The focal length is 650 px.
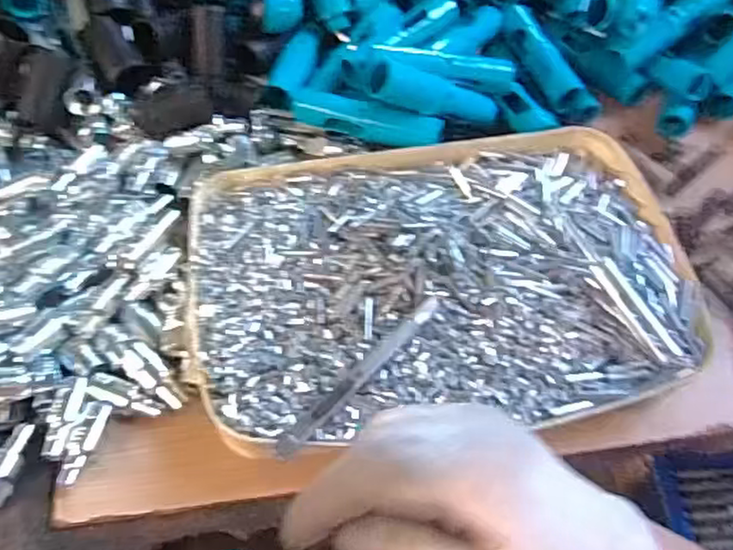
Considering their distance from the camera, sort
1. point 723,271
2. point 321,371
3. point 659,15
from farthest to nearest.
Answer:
point 659,15, point 723,271, point 321,371

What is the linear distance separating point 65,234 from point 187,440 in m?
0.182

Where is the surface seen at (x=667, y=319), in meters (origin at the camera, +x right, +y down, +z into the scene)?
(0.200, 0.029, 0.441)

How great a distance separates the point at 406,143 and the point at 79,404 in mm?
307

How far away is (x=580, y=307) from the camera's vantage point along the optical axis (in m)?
0.443

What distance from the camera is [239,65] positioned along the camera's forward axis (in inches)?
23.07

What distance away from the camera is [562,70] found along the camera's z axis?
58.7cm

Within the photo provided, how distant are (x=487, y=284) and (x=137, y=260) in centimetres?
24.3

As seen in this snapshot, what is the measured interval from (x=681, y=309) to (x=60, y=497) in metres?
0.417

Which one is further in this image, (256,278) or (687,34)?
(687,34)

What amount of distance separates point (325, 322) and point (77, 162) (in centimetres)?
26.1

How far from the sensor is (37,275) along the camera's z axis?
0.458 metres

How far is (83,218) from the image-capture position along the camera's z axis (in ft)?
1.629

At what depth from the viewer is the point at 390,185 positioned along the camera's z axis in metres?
0.507

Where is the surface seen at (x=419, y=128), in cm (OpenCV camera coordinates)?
(4.2, -11.7, 52.1)

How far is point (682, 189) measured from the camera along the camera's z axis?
1.860 ft

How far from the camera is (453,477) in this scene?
9.01 inches

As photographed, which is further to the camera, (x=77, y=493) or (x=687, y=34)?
(x=687, y=34)

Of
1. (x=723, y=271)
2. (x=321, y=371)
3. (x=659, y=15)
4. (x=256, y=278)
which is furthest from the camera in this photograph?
(x=659, y=15)

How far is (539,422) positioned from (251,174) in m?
0.279

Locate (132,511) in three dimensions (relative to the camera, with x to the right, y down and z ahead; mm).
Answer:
(-146, 147, 407)

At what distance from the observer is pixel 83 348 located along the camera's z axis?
1.462 ft

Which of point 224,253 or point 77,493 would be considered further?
point 224,253
